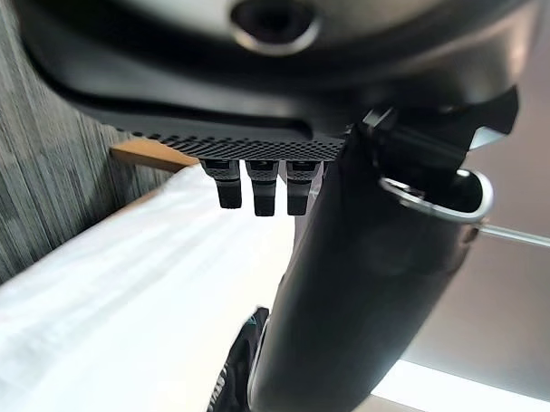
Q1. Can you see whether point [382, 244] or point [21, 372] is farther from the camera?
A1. point [21, 372]

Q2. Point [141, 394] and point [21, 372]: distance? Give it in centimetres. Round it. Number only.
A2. 12

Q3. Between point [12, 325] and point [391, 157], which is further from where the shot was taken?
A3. point [12, 325]

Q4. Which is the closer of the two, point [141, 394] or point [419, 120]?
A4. point [419, 120]

